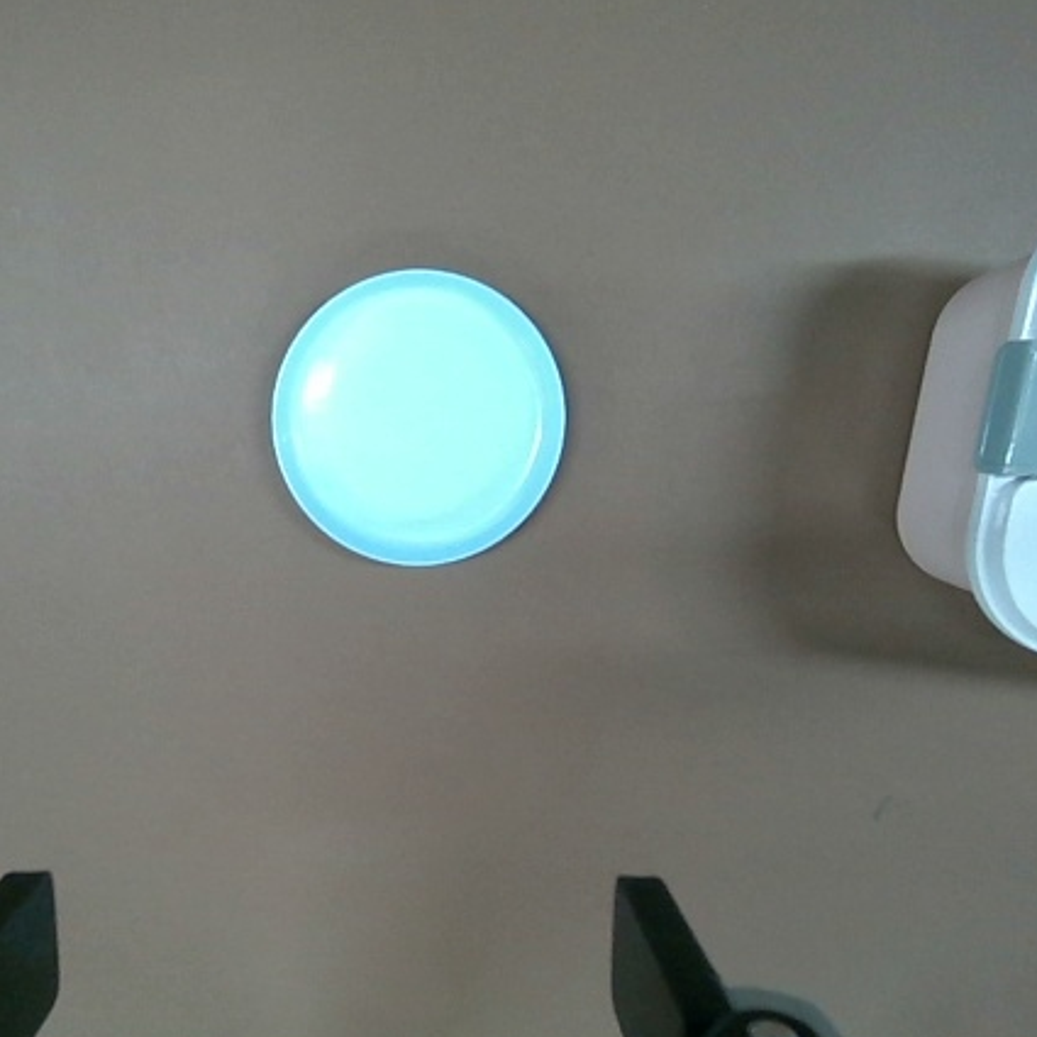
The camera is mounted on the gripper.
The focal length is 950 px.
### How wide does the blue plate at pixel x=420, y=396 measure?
18.5 cm

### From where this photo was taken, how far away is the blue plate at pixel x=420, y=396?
61.0 cm

